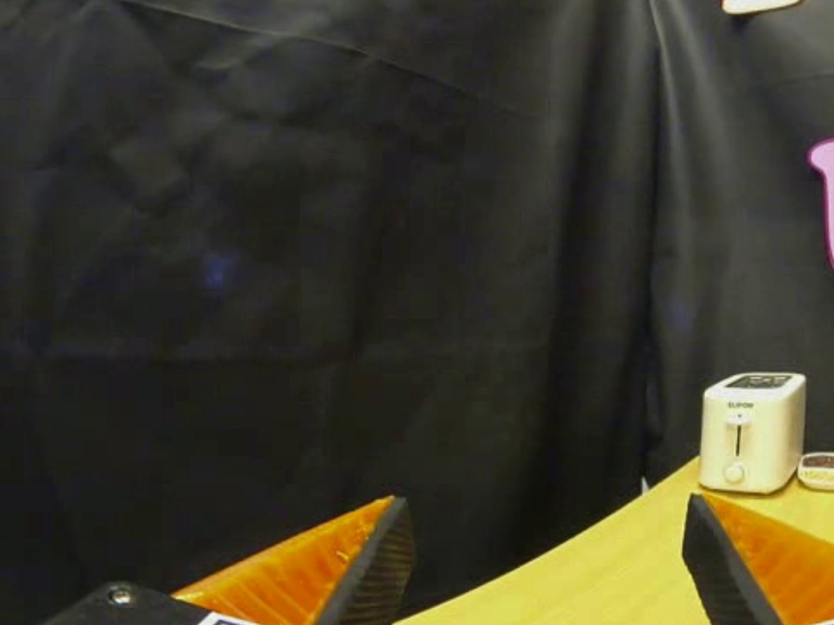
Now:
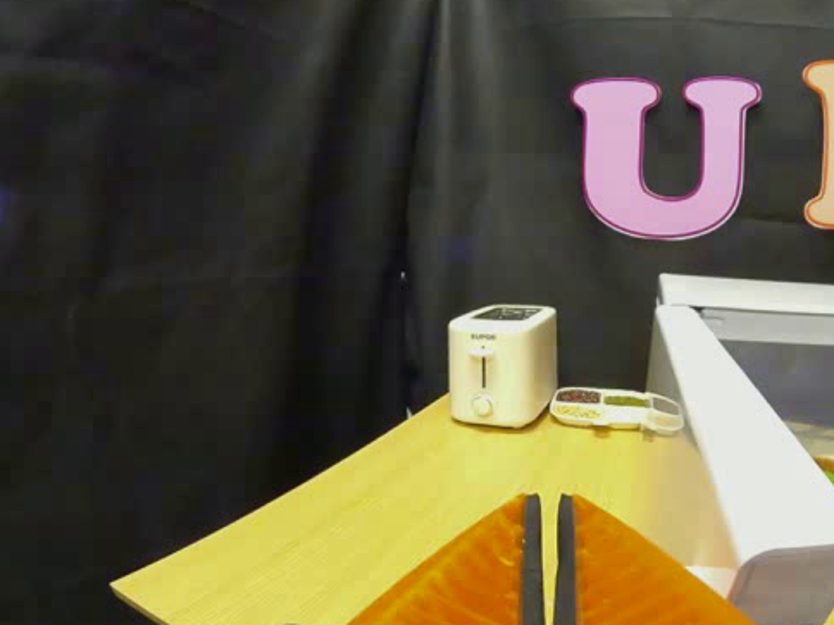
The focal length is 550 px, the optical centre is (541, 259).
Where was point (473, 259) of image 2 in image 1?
[719, 329]
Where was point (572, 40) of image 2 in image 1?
[800, 100]
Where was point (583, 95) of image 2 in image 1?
[820, 157]
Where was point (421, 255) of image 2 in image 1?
[667, 327]
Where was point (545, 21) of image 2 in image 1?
[768, 82]
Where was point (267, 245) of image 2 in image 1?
[524, 316]
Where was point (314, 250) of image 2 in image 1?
[568, 321]
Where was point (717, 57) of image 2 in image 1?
out of view
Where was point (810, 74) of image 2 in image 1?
out of view
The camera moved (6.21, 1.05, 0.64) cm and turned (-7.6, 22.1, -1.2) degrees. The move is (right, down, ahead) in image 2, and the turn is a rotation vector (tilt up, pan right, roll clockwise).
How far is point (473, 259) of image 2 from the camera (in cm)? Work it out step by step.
Same point in image 1: (719, 329)
Lens distortion: too large to triangulate
Depth by eye: about 97.8 cm
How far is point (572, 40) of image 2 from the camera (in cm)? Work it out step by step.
Same point in image 1: (800, 100)
Lens distortion: too large to triangulate
Depth by eye: about 90.3 cm
